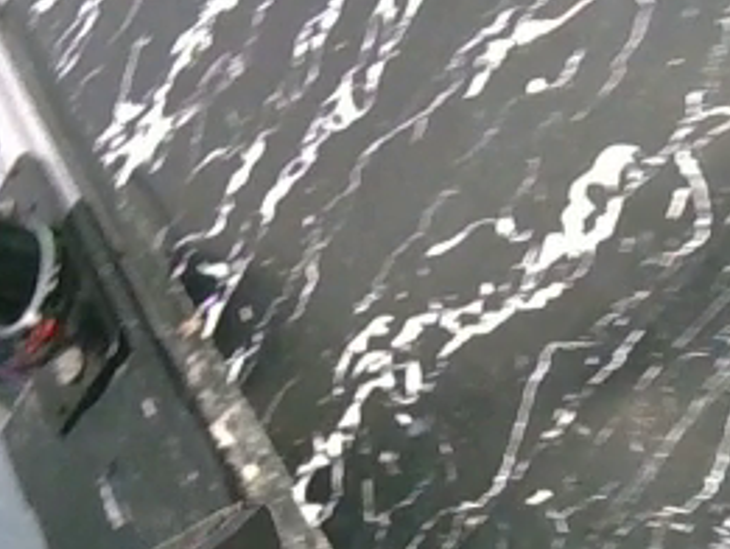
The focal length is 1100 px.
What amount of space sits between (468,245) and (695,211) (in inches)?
4.08

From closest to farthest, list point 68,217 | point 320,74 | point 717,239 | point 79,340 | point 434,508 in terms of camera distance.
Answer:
point 717,239, point 434,508, point 320,74, point 79,340, point 68,217

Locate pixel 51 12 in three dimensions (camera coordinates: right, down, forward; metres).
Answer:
(-0.199, -0.168, 0.778)

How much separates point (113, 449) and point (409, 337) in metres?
0.211

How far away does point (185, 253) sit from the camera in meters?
0.587

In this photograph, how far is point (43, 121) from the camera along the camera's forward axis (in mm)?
744

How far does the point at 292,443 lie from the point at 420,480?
81mm

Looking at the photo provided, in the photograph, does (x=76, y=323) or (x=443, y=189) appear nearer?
(x=443, y=189)

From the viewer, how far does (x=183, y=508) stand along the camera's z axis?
1.757 ft

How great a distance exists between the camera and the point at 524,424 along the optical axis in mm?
396

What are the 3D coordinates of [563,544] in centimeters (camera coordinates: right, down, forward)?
(6.8, 9.3, 36.9)

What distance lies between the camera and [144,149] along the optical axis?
64.7 cm

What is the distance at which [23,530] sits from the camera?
0.628 meters

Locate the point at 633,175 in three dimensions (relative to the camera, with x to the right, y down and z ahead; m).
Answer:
(0.097, -0.036, 0.392)

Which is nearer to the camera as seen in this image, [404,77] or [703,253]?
[703,253]

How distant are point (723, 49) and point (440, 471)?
18.7 centimetres

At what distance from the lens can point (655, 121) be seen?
39.2 cm

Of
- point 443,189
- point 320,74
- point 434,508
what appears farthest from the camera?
point 320,74

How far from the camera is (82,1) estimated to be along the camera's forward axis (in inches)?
29.49

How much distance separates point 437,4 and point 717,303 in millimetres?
211

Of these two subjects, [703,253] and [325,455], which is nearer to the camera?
[703,253]

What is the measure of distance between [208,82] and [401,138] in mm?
165

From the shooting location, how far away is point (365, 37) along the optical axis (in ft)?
1.736
